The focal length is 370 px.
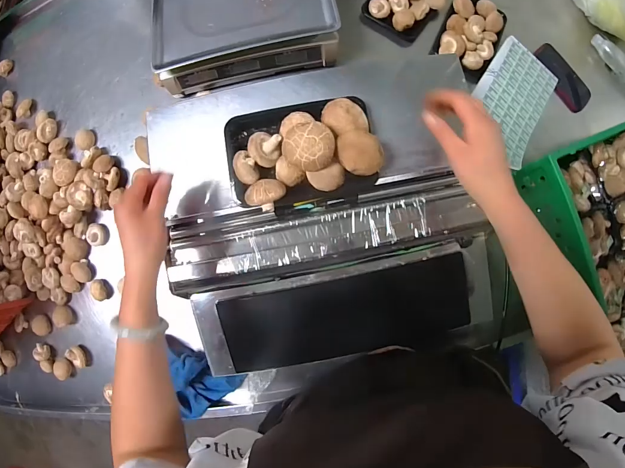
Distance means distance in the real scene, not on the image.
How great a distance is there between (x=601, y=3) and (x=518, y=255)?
23.96 inches

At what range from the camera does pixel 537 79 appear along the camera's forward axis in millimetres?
577

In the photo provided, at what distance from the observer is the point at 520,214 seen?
1.091 feet

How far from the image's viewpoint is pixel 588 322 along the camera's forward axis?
30.2 centimetres

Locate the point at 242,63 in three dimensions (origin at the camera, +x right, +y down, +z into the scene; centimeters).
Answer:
(-12.1, -28.3, 56.5)

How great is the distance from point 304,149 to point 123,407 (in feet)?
1.14

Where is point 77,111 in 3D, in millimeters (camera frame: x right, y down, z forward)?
(-497, -244, 627)

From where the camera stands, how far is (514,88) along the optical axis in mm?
580

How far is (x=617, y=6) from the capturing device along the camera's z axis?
41.7cm

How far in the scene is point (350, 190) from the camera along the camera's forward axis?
1.533ft

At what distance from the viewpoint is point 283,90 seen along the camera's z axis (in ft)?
1.53

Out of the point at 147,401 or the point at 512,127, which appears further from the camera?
the point at 512,127

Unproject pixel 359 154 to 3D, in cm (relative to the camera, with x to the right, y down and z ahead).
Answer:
(5.3, -9.2, 41.6)

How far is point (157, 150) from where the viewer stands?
47.5 centimetres

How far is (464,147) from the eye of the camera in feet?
1.12

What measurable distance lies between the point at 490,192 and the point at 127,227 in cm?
36.5

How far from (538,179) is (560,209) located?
0.06m

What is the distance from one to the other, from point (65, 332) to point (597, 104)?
51.04 inches

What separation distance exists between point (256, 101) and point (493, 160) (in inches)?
12.13

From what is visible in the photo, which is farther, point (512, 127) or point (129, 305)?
point (512, 127)
